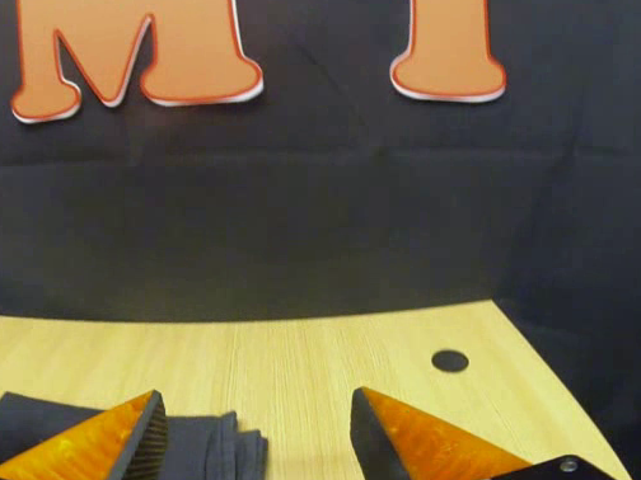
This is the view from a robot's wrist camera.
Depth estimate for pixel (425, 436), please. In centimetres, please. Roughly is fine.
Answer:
I'd estimate 11 centimetres.
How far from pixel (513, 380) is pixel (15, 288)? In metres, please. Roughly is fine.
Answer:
They're about 0.82 metres apart.
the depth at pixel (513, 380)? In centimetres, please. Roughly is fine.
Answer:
Pixel (513, 380) sits about 50 centimetres away.
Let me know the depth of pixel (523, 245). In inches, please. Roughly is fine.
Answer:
25 inches, roughly.
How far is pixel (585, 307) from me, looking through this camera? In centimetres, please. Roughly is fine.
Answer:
Depth: 67 centimetres.
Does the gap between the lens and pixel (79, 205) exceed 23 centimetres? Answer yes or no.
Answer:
yes
